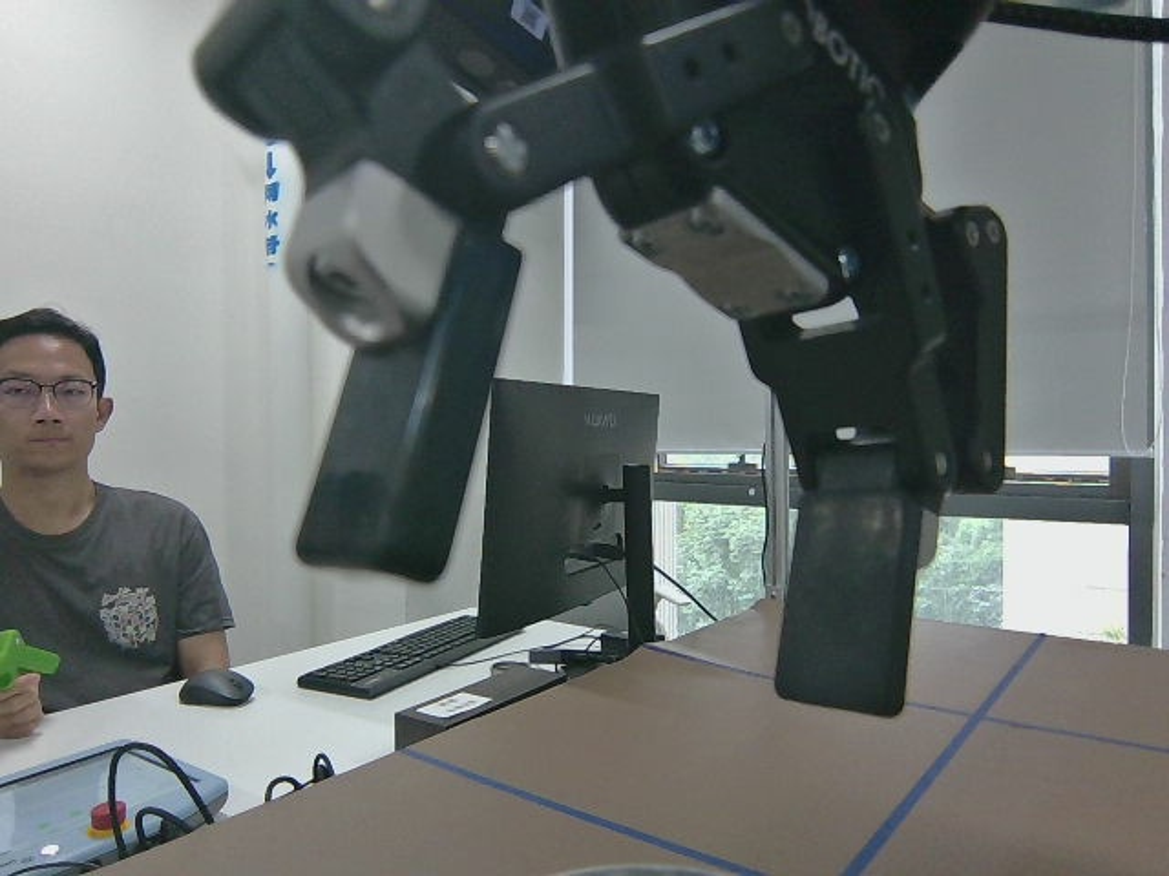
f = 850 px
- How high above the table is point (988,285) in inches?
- Point (988,285) is 12.8 inches above the table.
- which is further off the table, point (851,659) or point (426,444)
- The one that's higher is point (426,444).
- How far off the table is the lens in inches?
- The lens's height over the table is 11.8 inches.
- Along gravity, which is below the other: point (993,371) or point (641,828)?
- The one that's lower is point (641,828).
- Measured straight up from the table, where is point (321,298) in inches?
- Point (321,298) is 12.3 inches above the table.
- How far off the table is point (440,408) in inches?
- Point (440,408) is 11.8 inches above the table.
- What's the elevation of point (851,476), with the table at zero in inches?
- Point (851,476) is 11.3 inches above the table.
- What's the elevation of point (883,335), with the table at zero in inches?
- Point (883,335) is 12.4 inches above the table.
